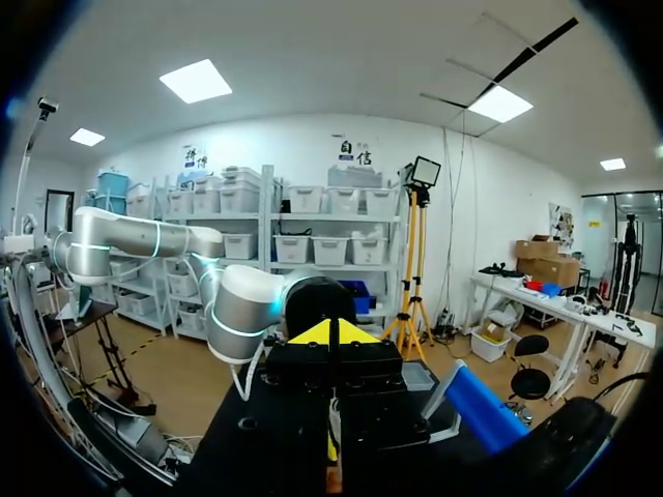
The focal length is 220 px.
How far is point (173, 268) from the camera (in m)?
2.17
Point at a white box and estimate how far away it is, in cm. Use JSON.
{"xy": [329, 249], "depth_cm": 173.7}
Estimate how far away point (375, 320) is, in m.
2.28
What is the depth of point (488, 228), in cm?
243.3
